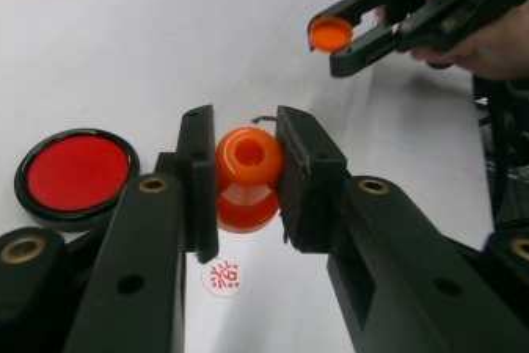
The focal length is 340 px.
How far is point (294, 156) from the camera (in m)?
0.085
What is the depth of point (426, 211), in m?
0.223
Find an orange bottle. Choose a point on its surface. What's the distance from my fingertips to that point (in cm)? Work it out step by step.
Where the fingertips would meet: pixel (236, 153), depth ≈ 10.8 cm
Orange bottle: pixel (250, 156), depth ≈ 9.8 cm
Ahead = object depth − fingertip depth = 9.8 − 10.8 = -1.0 cm
Right of the fingertips ≈ 0.4 cm
Down from the fingertips ≈ 0.1 cm
Distance = √(ahead² + right² + down²) = √((-1.0)² + 0.4² + 0.1²) = 1.1 cm
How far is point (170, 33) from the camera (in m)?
0.327
